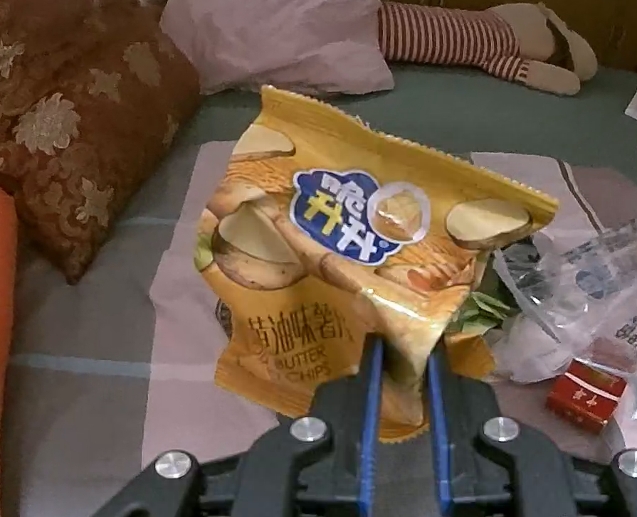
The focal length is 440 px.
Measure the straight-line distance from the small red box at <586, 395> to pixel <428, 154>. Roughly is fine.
roughly 28 cm
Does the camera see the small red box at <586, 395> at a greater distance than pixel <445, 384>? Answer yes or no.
yes
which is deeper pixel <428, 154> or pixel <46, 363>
pixel <46, 363>
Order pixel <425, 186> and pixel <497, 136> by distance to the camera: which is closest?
pixel <425, 186>
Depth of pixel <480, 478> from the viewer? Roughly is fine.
roughly 6 cm
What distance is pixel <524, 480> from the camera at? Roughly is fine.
roughly 6 cm
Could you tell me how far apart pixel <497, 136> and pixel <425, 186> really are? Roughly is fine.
roughly 64 cm
